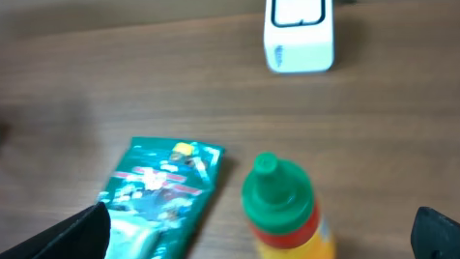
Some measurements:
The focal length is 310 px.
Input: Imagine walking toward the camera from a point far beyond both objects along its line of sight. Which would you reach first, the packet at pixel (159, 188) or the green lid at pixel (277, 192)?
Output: the packet
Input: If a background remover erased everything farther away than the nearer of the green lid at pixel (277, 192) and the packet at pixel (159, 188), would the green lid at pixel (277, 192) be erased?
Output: no
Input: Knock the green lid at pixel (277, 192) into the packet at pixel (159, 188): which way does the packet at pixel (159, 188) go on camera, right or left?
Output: left
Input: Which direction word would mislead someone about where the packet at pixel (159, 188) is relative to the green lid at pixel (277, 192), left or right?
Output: right
